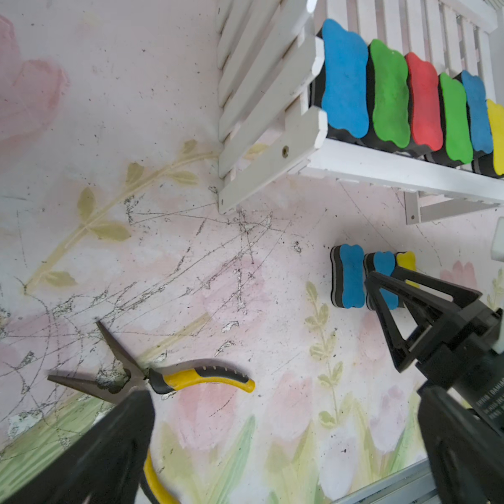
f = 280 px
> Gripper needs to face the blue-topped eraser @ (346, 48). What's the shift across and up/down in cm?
right 4.0, up 11.3
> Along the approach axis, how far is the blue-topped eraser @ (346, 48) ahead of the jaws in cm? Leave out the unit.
15.8
